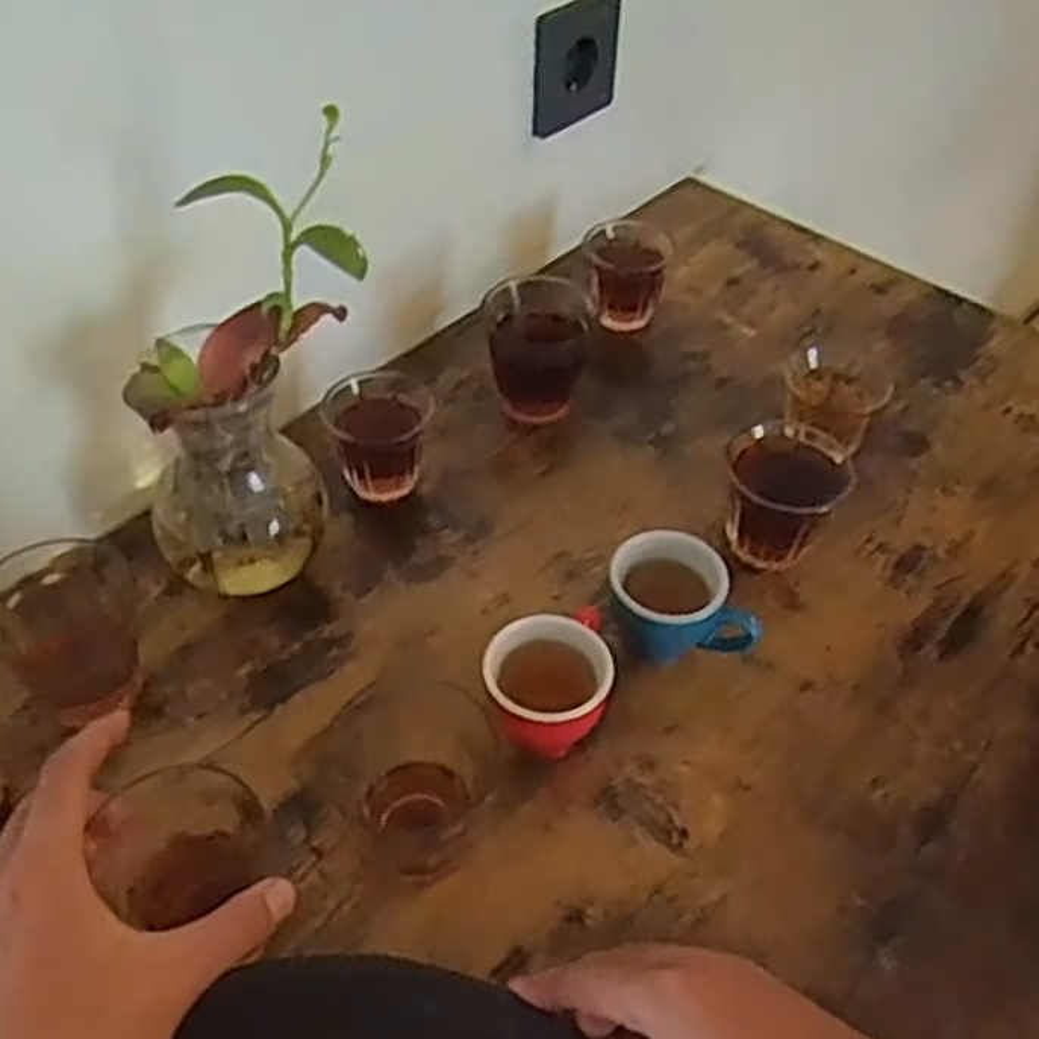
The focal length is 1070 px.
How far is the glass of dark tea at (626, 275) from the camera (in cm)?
80.7
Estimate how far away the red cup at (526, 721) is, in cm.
55.3
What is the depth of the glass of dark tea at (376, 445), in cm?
68.5
